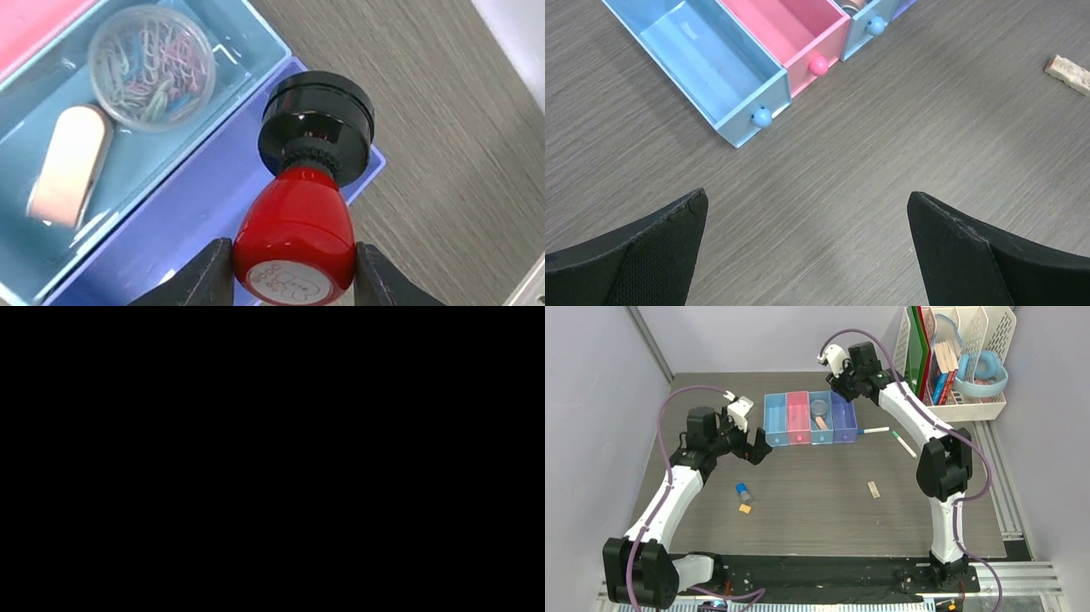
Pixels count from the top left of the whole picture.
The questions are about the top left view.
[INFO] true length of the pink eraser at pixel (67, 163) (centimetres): 6.2
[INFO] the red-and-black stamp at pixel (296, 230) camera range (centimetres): 12.8
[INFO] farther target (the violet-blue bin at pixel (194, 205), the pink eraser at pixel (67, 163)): violet-blue bin
